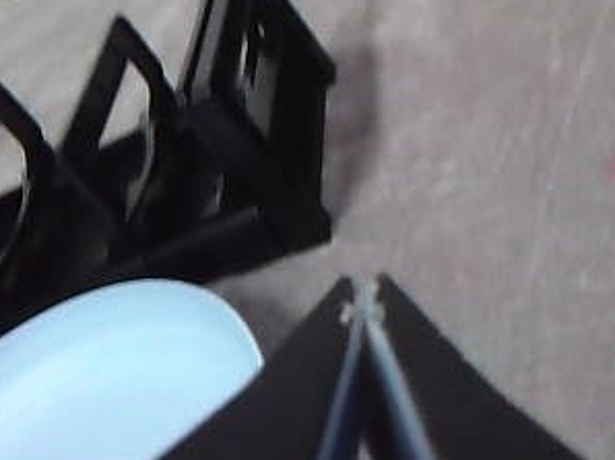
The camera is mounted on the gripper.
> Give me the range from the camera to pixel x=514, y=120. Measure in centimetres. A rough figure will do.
approx. 34 cm
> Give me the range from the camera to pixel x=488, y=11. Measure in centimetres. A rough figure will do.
approx. 39 cm
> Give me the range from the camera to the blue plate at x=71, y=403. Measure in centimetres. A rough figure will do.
approx. 35 cm
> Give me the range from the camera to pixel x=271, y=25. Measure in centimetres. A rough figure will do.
approx. 39 cm
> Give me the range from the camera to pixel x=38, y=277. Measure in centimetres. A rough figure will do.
approx. 41 cm
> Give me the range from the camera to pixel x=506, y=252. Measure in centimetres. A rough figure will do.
approx. 29 cm
